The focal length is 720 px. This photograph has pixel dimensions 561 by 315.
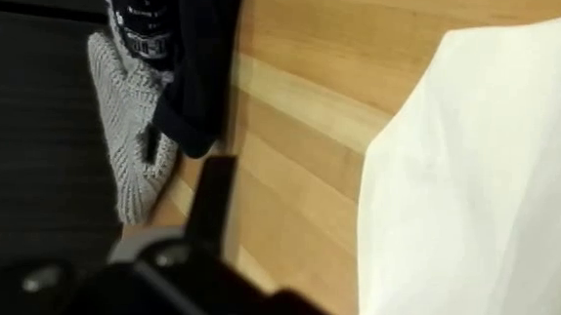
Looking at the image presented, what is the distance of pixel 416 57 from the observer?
336mm

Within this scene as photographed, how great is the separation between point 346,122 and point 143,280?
29.2 cm

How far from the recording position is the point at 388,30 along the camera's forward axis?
35.8cm

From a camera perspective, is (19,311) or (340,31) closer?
(19,311)

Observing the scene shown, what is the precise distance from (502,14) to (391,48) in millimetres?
80

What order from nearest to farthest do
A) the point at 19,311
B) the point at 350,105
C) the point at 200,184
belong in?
the point at 19,311 → the point at 200,184 → the point at 350,105

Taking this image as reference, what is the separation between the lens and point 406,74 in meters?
0.342

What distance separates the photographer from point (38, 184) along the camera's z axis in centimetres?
101.4

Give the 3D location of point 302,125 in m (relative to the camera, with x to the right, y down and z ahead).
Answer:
(0.014, -0.020, 0.443)

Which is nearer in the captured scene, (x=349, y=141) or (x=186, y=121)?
(x=349, y=141)

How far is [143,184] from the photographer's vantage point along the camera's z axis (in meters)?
0.665

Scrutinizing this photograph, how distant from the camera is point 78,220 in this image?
104.4 cm

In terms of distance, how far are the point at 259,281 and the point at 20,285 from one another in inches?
15.54

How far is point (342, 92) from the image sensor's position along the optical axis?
1.310 feet

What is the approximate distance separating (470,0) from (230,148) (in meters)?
0.283

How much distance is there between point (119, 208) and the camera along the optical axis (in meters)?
0.725

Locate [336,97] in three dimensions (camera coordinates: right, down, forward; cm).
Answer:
(3.2, -3.5, 40.4)

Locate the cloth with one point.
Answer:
[501,147]
